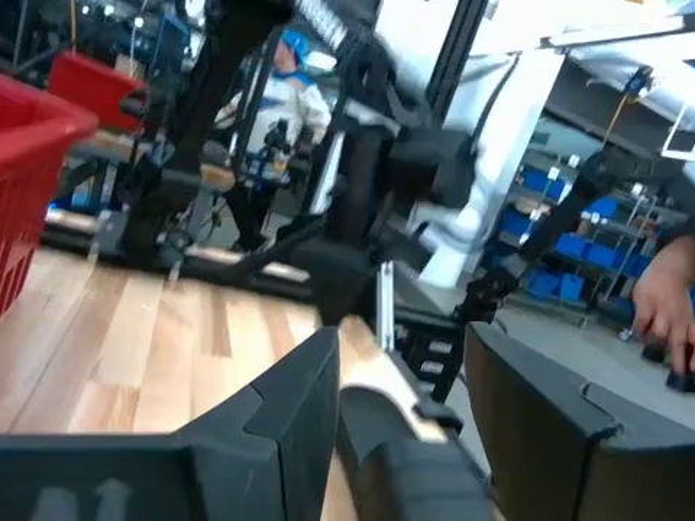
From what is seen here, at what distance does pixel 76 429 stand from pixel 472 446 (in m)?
0.389

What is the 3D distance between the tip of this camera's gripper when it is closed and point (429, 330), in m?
0.789

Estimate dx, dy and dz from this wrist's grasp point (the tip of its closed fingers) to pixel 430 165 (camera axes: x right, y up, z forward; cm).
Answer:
(5.8, 10.2, 29.6)

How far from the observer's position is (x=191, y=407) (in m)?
0.433

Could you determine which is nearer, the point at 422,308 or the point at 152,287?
the point at 152,287

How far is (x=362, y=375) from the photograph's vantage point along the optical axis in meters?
0.613

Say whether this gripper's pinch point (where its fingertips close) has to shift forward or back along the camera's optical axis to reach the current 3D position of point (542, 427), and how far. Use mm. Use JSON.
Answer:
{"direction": "back", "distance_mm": 41}

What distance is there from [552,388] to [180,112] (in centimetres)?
65.1

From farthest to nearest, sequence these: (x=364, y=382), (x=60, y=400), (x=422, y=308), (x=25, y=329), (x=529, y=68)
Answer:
(x=529, y=68)
(x=422, y=308)
(x=364, y=382)
(x=25, y=329)
(x=60, y=400)

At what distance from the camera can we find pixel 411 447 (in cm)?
36.3

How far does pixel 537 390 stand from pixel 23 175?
0.386m

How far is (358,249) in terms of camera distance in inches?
17.74

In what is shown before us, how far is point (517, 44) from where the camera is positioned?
4.017 meters

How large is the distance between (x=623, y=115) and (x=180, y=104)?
600.0 cm

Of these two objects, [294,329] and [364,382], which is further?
[294,329]

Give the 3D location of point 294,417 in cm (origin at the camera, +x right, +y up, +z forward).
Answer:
(-0.7, -2.1, 6.4)

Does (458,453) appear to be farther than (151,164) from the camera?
No

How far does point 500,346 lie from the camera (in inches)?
3.50

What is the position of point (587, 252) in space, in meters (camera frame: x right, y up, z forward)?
(2.908, 0.095, 5.560)

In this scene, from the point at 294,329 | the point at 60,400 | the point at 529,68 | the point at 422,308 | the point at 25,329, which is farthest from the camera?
the point at 529,68

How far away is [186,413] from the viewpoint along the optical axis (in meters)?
0.421

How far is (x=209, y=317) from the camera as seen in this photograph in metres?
0.625

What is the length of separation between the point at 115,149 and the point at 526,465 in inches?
85.81

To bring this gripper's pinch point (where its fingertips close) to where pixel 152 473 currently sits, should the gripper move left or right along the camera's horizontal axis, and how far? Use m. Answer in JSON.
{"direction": "left", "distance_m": 0.029}

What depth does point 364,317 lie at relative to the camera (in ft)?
2.713

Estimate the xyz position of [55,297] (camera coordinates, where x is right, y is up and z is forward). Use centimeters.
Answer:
(-33.1, -4.2, 53.9)

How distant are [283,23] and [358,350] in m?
0.451
